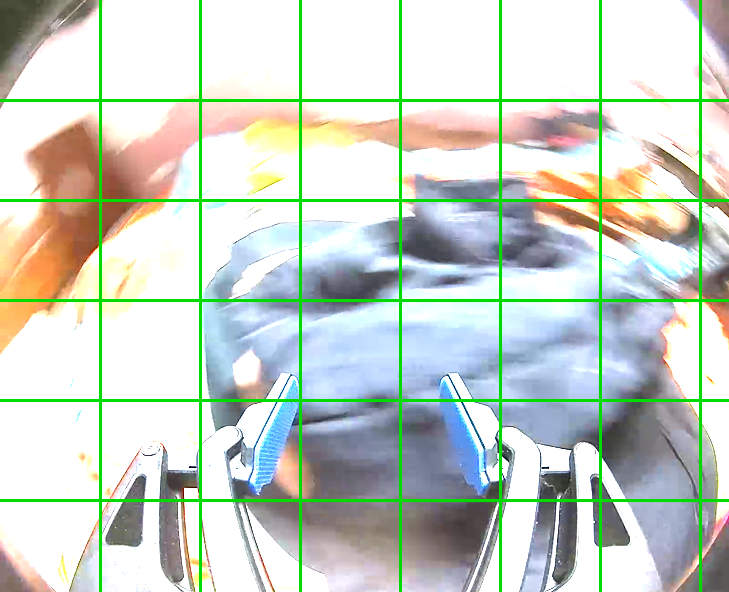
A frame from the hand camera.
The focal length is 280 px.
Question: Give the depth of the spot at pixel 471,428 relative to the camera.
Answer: roughly 82 mm

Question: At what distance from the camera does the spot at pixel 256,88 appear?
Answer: roughly 470 mm

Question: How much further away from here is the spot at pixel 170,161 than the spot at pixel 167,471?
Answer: roughly 508 mm

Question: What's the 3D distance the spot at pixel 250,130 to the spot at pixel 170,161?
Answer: roughly 275 mm

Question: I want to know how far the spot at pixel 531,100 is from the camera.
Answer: roughly 478 mm

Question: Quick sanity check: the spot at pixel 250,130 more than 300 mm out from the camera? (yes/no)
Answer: yes

